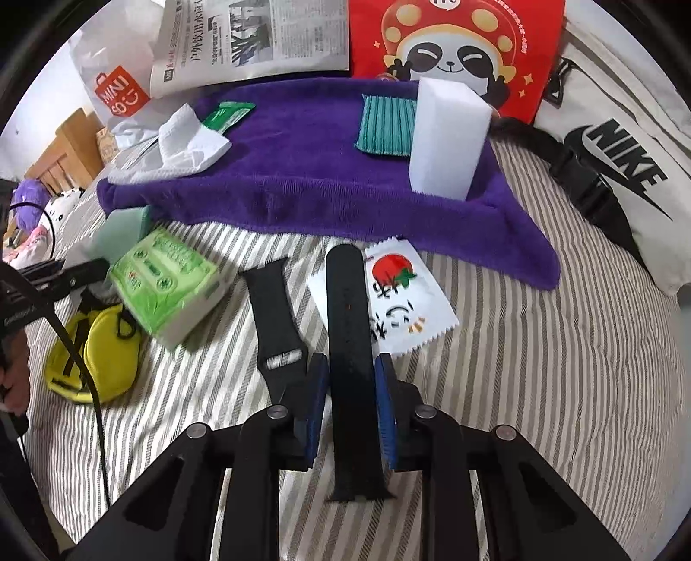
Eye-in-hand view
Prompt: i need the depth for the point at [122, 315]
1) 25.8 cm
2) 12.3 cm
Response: 2

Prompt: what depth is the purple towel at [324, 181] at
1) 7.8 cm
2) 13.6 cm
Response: 2

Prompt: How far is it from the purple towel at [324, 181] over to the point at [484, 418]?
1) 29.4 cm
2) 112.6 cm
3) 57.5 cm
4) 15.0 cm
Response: 4

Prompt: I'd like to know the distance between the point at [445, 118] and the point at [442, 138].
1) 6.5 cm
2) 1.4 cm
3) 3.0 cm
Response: 2

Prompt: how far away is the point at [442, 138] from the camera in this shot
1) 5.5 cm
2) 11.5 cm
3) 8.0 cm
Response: 2

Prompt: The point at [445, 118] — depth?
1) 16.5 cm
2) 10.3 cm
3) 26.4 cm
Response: 2

